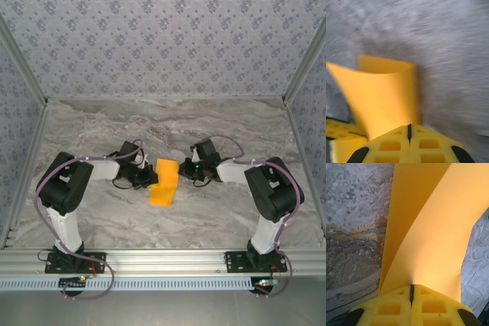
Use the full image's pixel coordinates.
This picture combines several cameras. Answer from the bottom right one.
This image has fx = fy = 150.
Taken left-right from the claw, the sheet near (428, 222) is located 1.0 cm to the right.
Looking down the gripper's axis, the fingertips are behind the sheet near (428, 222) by 1.0 cm.
